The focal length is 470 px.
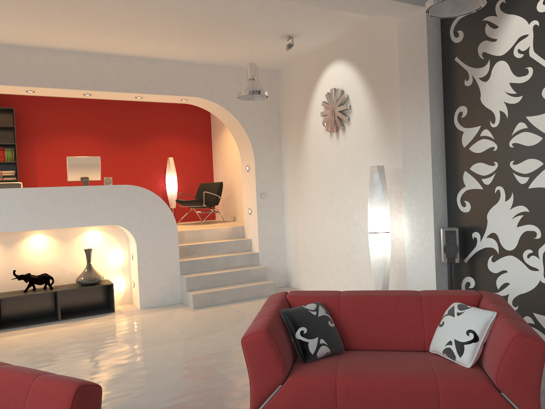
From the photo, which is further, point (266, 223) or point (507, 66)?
point (266, 223)

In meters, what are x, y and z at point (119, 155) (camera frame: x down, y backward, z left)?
(-0.98, -9.36, 3.03)

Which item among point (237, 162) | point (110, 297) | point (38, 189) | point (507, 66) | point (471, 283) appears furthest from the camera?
point (237, 162)

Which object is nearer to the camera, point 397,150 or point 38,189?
point 397,150

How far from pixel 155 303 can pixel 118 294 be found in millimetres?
616

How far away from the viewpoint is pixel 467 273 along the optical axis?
465 centimetres

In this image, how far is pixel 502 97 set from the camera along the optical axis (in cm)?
422

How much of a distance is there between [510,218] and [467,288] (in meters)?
0.86

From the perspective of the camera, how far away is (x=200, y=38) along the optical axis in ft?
19.4

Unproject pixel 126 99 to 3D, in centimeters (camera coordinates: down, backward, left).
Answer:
(-154, -692, 214)

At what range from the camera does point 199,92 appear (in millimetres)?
7005

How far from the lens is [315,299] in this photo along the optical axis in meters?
3.60

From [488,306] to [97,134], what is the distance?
7.94 metres

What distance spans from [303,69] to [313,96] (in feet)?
1.63

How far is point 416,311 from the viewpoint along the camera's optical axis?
3.42m

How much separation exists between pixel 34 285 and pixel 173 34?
3711mm

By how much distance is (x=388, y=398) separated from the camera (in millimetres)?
2792

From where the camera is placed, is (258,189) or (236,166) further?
(236,166)

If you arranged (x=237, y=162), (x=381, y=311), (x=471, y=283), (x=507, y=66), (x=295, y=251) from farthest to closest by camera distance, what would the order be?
1. (x=237, y=162)
2. (x=295, y=251)
3. (x=471, y=283)
4. (x=507, y=66)
5. (x=381, y=311)

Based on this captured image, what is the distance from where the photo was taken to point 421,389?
2.76 m

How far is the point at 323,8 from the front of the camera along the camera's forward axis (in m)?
5.11

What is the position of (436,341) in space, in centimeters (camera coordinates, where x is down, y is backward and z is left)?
(93, -323, -112)

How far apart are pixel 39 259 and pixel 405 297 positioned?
505cm
